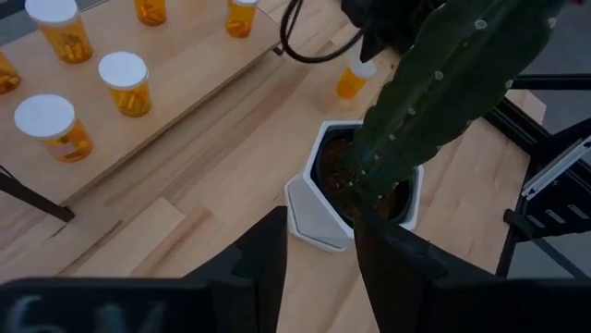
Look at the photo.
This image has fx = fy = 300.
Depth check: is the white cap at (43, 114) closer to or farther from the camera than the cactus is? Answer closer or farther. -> farther
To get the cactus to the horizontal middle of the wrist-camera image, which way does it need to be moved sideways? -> left
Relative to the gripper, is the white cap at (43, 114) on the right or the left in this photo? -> left
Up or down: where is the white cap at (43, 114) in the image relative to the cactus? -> down
